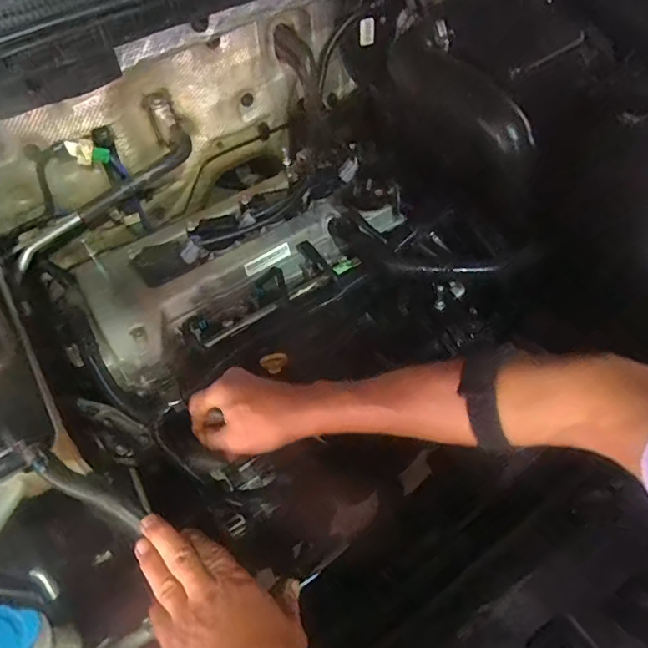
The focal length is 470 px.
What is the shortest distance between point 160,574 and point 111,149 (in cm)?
67.2

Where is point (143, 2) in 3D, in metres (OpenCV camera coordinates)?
(-0.207, -0.369, 0.537)

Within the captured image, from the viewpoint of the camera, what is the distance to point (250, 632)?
11.64 inches

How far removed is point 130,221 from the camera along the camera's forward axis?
2.780ft

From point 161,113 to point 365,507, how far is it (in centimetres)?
70.1

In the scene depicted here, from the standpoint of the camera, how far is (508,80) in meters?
0.592

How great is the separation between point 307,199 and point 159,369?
309 mm

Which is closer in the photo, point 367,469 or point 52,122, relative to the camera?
point 367,469

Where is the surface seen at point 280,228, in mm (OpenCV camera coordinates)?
(-61, -136, 666)

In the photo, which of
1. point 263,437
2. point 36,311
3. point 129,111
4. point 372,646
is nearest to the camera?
point 263,437

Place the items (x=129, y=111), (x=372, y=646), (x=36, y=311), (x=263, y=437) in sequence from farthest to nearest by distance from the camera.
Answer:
(x=129, y=111) > (x=36, y=311) > (x=372, y=646) > (x=263, y=437)

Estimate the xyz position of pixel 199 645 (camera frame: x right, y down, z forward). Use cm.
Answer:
(-7.9, 20.3, 29.7)

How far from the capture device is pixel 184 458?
21.92 inches

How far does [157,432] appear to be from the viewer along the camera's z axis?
0.551 m

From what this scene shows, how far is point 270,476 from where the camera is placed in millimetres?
587

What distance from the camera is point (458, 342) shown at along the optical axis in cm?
58.3

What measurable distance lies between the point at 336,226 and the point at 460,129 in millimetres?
212

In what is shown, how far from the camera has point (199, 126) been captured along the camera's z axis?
0.834 m

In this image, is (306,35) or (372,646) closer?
(372,646)

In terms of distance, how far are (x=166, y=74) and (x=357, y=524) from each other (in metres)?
0.742

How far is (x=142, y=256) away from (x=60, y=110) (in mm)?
281

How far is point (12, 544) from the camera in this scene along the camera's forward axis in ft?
1.673

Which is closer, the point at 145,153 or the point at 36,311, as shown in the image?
the point at 36,311
